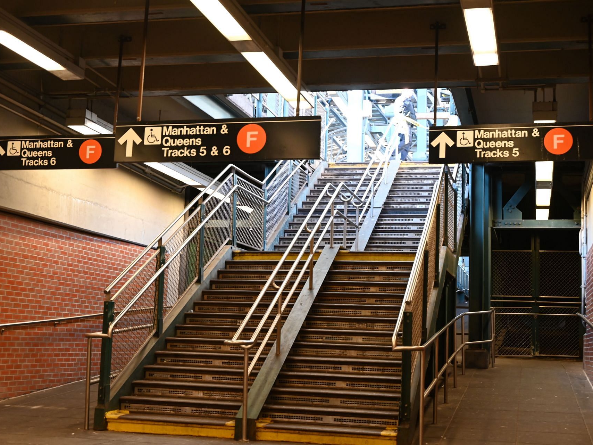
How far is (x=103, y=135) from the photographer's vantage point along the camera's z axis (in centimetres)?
770

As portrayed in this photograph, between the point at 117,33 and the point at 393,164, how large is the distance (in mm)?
9417

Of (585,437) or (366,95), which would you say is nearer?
(585,437)

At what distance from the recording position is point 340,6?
22.9ft

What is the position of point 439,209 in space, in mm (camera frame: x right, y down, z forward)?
(2019, -181, 9911)

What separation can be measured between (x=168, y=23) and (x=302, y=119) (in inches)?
98.4

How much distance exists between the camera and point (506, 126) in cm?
705

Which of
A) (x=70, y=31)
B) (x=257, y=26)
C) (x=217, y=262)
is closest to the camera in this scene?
(x=257, y=26)

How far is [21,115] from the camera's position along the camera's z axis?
9.54 meters

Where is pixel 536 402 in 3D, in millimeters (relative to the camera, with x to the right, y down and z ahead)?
(3072, 2306, 9014)

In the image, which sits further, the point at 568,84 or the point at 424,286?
the point at 568,84

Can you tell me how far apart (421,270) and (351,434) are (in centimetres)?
223

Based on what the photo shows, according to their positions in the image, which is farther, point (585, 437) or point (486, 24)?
point (585, 437)

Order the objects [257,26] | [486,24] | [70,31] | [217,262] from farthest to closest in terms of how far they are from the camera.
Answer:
[217,262] → [70,31] → [257,26] → [486,24]

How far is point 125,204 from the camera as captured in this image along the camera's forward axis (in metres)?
12.6

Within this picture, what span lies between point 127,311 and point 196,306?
6.13 ft

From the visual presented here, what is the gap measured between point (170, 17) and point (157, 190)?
7087 mm

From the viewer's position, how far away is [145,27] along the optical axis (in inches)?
286

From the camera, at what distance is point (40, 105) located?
10002mm

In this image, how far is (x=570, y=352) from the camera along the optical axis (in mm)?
16501

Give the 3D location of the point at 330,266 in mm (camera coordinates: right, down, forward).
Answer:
(500, 645, 10244)

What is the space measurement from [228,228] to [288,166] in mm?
3757

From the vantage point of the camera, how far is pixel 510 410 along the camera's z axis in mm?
8490
